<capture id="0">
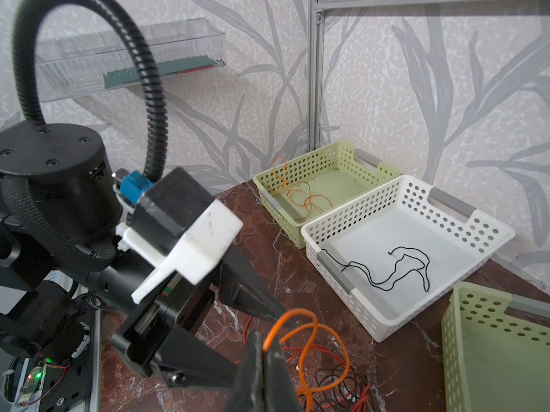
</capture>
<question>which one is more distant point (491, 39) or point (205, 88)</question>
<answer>I'd go with point (205, 88).</answer>
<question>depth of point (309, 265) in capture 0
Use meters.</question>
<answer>0.49 meters, roughly.</answer>
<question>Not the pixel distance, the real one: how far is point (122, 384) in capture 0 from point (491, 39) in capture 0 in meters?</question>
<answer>I get 0.79 meters.</answer>
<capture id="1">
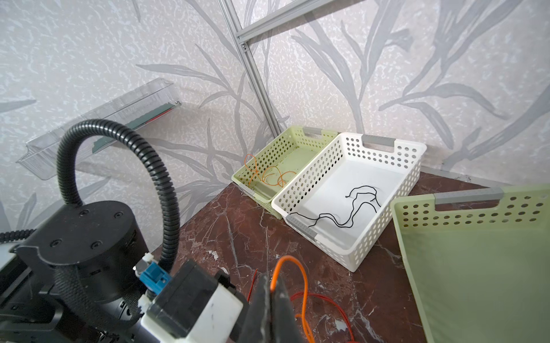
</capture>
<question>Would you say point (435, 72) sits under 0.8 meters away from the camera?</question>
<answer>yes</answer>
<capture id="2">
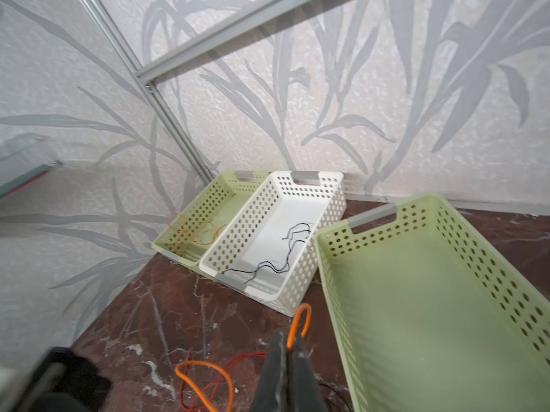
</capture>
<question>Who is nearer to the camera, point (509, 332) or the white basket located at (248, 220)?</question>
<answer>Point (509, 332) is closest.</answer>
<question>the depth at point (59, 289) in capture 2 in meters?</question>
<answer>I'd say 0.62 meters.</answer>
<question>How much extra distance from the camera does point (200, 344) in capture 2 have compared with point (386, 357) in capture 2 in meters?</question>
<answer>That's about 0.14 meters.</answer>
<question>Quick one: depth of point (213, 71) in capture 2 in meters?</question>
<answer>0.57 meters or so.</answer>
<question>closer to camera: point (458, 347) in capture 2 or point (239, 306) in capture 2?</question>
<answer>Point (458, 347) in capture 2 is closest.</answer>
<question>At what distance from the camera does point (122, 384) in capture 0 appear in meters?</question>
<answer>It's 0.36 meters away.</answer>
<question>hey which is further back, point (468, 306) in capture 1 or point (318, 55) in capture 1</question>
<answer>Point (318, 55) in capture 1 is deeper.</answer>
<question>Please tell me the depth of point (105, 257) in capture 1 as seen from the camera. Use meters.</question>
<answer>Depth: 0.14 meters.</answer>
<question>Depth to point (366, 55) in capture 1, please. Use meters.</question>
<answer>Somewhere near 0.44 meters.</answer>
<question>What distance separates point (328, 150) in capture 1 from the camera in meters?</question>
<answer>That's 0.54 meters.</answer>
